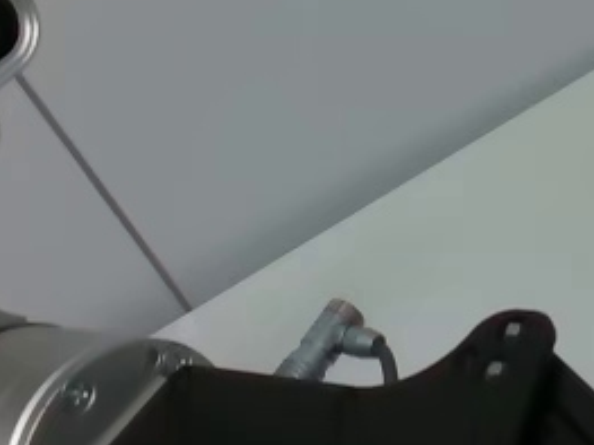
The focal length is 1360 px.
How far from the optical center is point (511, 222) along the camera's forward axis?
651 millimetres

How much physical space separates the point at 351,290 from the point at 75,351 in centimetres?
42.4

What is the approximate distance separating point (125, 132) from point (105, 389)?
1.478ft

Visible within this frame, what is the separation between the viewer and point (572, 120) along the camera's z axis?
2.274 ft

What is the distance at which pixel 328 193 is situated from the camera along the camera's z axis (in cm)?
73.4

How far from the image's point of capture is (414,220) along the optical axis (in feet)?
2.266

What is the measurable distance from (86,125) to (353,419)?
485 mm

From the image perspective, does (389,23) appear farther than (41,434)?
Yes

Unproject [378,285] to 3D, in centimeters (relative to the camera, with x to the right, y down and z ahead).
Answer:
(3.9, 3.1, 66.1)

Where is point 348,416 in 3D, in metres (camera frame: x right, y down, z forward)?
(0.008, 0.030, 0.216)

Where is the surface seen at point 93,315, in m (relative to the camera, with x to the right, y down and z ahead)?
(-0.104, 0.047, 0.735)

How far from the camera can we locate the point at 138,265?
729 millimetres

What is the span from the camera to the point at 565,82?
2.428ft

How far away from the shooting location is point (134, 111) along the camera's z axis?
68.3 cm

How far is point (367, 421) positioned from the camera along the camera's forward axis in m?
0.214

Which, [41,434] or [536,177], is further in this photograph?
[536,177]

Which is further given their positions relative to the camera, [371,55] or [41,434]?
[371,55]

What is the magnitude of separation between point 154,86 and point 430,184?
0.486ft

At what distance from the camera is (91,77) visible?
0.669 metres

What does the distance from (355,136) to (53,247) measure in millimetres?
162

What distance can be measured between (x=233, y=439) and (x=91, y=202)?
19.38 inches
